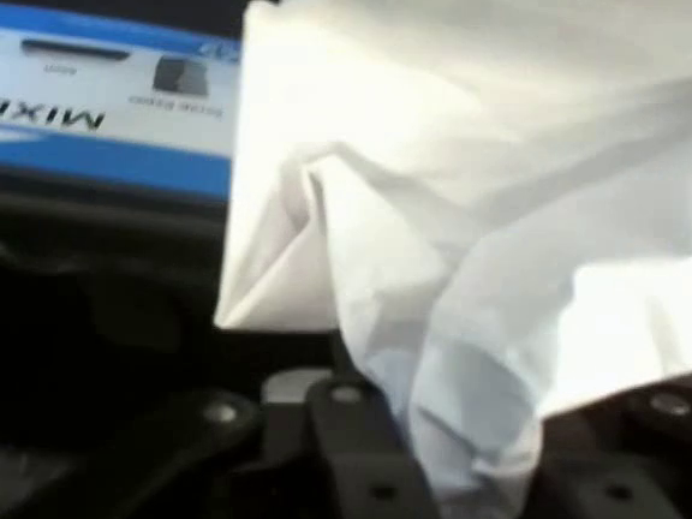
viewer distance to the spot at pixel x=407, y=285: 137 millimeters.
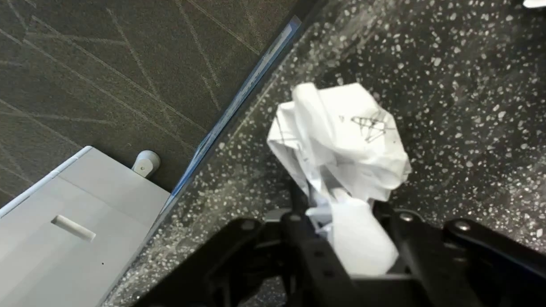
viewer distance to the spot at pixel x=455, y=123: 157 millimeters.
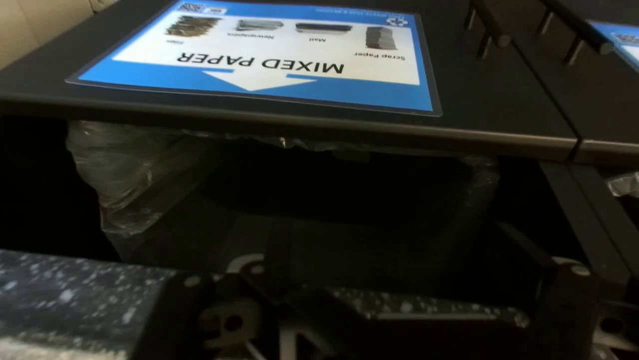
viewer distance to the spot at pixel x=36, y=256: 153 millimeters.
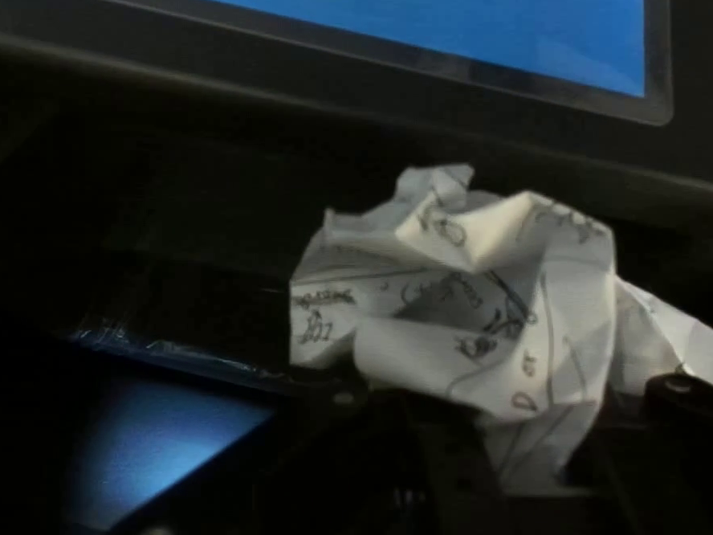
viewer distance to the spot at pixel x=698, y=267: 200 millimeters.
